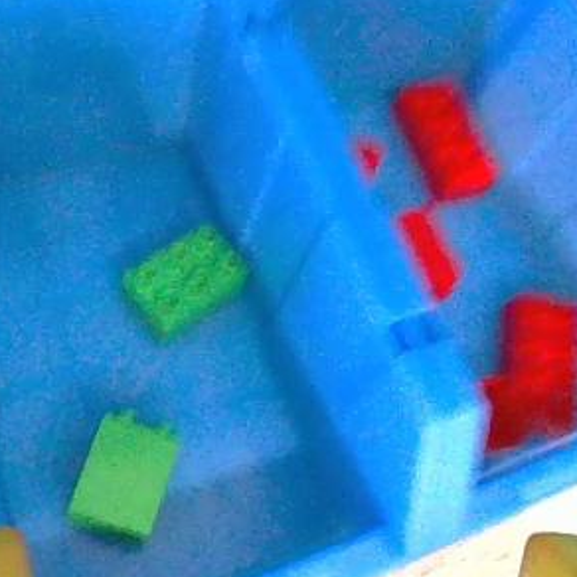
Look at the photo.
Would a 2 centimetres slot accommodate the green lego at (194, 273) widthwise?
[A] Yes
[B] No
B
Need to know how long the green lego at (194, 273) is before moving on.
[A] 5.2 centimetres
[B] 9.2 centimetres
A
